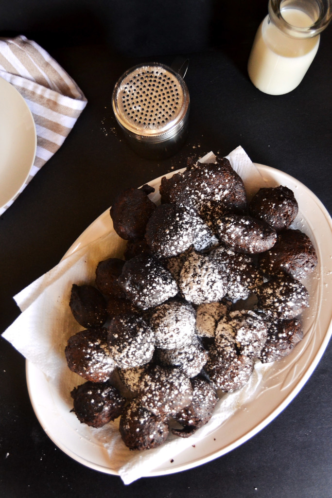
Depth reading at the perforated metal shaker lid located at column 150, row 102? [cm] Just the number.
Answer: 46.2
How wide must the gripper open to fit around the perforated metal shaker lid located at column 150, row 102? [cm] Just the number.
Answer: 6.8
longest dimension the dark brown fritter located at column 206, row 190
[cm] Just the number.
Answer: 7.1
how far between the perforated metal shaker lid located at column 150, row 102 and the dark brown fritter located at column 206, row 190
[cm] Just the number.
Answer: 9.4
